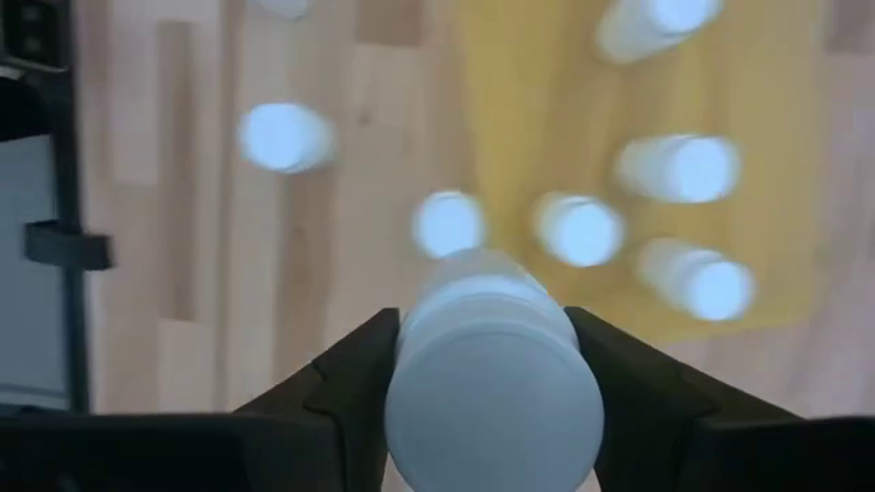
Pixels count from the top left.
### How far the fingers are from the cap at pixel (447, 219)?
It's 14.1 cm.

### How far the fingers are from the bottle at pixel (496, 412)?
It's 3.8 cm.

